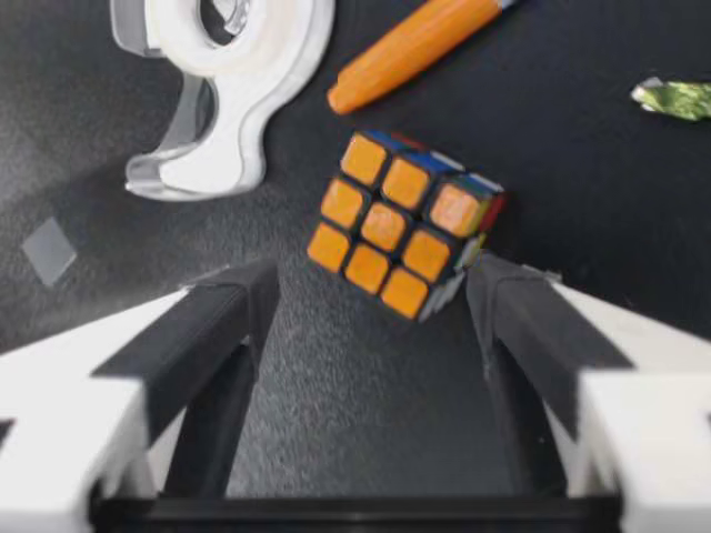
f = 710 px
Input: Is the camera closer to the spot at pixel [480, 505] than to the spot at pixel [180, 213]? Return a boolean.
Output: True
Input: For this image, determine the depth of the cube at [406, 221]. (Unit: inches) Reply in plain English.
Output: The z-distance from the camera to the cube at [406, 221] is 6.6 inches.
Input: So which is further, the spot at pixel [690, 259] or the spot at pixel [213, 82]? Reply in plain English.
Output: As for the spot at pixel [690, 259] and the spot at pixel [213, 82], the farther away is the spot at pixel [213, 82].
